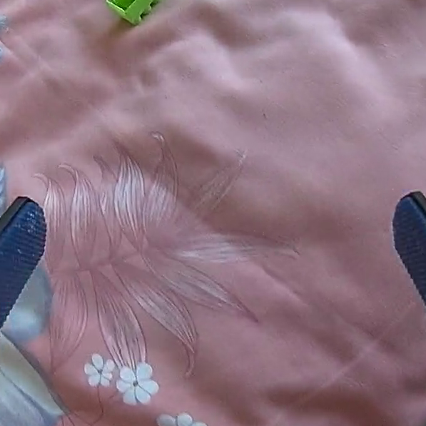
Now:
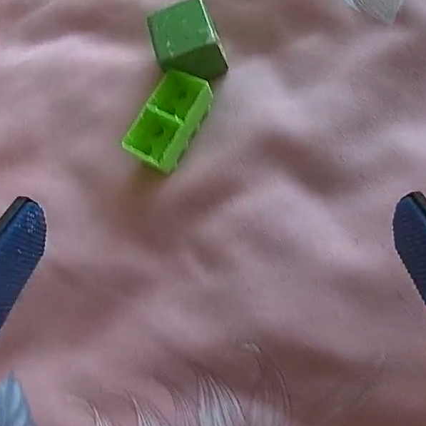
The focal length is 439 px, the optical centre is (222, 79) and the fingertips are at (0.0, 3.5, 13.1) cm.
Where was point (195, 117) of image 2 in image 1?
out of view
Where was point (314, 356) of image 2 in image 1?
[197, 147]
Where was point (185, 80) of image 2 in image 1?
out of view
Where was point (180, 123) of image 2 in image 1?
out of view
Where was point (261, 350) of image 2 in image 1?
[165, 139]
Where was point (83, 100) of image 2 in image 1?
out of view
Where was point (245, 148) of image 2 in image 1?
[185, 12]
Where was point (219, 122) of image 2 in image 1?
out of view
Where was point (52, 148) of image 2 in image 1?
[65, 9]
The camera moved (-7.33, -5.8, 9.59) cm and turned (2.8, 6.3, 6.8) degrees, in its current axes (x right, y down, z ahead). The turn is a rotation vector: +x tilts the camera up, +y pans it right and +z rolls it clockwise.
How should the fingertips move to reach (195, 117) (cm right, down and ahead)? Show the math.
Same point in image 1: out of view, so can't triangulate
Depth by eye ~ 20.1 cm
Right of the camera = (x - centre x) * depth / focal length = (195 - 222) * 20.1 / 439 = -1.2 cm
Down from the camera = (y - centre y) * depth / focal length = (117 - 79) * 20.1 / 439 = 1.7 cm
Offset = (right, down, depth) - fingertips = (-1.2, 1.7, 20.1) - (0.0, 3.5, 13.1) = (-1.2, -1.8, 7.0) cm
Would closing now pinch that exact spot? no
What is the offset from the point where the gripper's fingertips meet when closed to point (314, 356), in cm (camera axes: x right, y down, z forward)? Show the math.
Same point in image 1: (197, 147)
Lens distortion: too large to triangulate
Depth by eye ~ 15.2 cm
Right of the camera ~ 3.8 cm
Down from the camera ~ 11.4 cm
Offset = (right, down, depth) - fingertips = (3.8, 11.4, 15.2) - (0.0, 3.5, 13.1) = (3.8, 7.9, 2.1) cm
Would closing now pinch that exact spot? no
